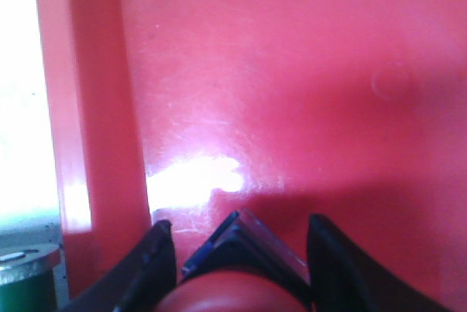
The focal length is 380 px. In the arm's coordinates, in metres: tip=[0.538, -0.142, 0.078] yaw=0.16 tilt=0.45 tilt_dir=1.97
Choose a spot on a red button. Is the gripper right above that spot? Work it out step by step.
Red button: at (228, 306)
Spot straight below the gripper: (247, 248)
Offset right in the picture ≈ -0.001 m
Offset up in the picture ≈ -0.008 m
Picture right, in the arm's axes = (cos(yaw), sin(yaw)) = (cos(0.16), sin(0.16)) = (0.987, 0.159)
Picture up, in the arm's axes = (-sin(yaw), cos(yaw)) = (-0.159, 0.987)
Move = offset right × picture right + offset up × picture up = -0.001 × (0.987, 0.159) + (-0.008) × (-0.159, 0.987) = (0.000, -0.008) m
Target = tip + move = (0.538, -0.142) + (0.000, -0.008) = (0.538, -0.150) m
Length of the move = √(0.000² + (-0.008)²) = 0.008 m
Lined up (within 0.02 m)? 0.008 < 0.02, so yes
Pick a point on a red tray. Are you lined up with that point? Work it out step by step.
Red tray: at (303, 84)
Spot straight below the gripper: (247, 248)
Offset right in the picture ≈ 0.020 m
Offset up in the picture ≈ 0.061 m
Picture right, in the arm's axes = (cos(yaw), sin(yaw)) = (cos(0.16), sin(0.16)) = (0.987, 0.159)
Picture up, in the arm's axes = (-sin(yaw), cos(yaw)) = (-0.159, 0.987)
Move = offset right × picture right + offset up × picture up = 0.020 × (0.987, 0.159) + 0.061 × (-0.159, 0.987) = (0.010, 0.063) m
Target = tip + move = (0.538, -0.142) + (0.010, 0.063) = (0.548, -0.079) m
Length of the move = √(0.010² + 0.063²) = 0.064 m
Lined up (within 0.02 m)? 0.064 ≥ 0.02, so no
